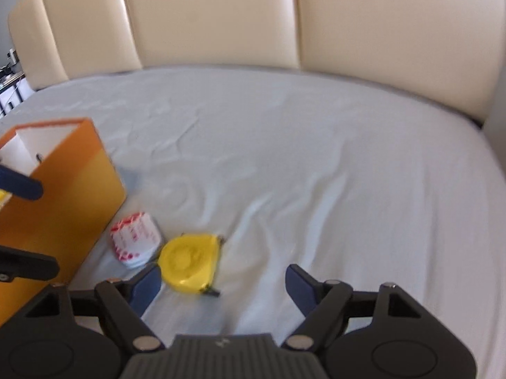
Tell me the distance from the viewpoint to the tape measure @ (189, 258). (in inches) Round it.
Answer: 9
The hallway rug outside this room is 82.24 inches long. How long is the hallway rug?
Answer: 82.24 inches
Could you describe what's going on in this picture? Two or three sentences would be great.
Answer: A black gripper reaches in from the bottom of the view over a pale, wrinkled cloth. On the left are an open orange box, a small red and white item and a small yellow item with a round front. A cream padded panel runs along the back.
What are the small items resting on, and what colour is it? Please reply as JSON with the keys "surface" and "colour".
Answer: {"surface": "wrinkled cloth", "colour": "pale grey-white"}
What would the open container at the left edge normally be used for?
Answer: holding or storing things
Determine whether the tape measure @ (189, 258) is wider than 4 inches. Reply YES or NO.
Answer: NO
